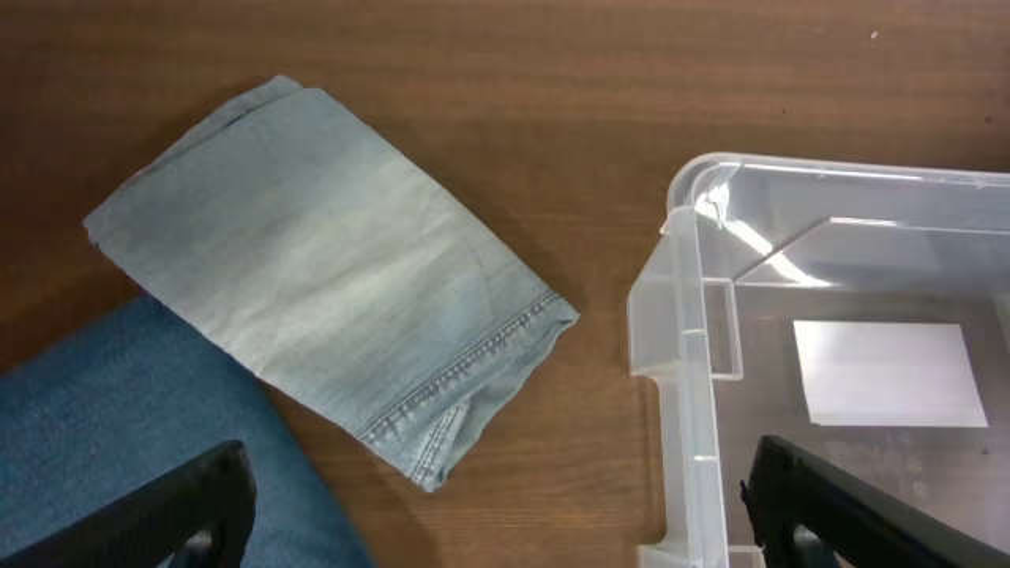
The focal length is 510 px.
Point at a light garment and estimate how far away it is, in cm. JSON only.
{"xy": [281, 227], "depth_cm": 30.3}
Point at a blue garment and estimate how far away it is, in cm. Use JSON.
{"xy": [134, 395], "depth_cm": 26.8}
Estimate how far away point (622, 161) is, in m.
0.397
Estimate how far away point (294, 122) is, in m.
0.328
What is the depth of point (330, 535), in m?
0.272
